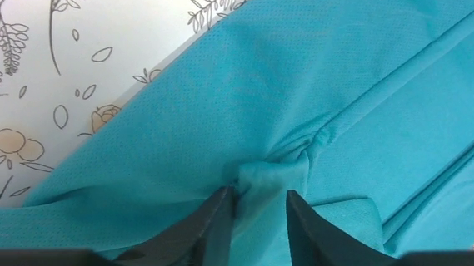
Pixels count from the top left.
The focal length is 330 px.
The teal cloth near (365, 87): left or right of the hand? right
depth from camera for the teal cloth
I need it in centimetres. 18.0
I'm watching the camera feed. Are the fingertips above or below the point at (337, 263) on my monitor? above
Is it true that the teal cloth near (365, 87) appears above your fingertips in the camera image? yes
